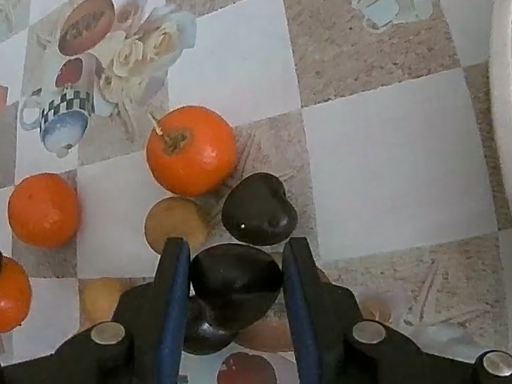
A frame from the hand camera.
Input: Find the true width of the dark fruit at (259,213). Give it in inches. Tell me briefly.
Output: The width of the dark fruit at (259,213) is 1 inch.
Input: The small tan fruit at (175,216) — depth, in inches? Tell me briefly.
Output: Along the camera's viewing axis, the small tan fruit at (175,216) is 7 inches out.
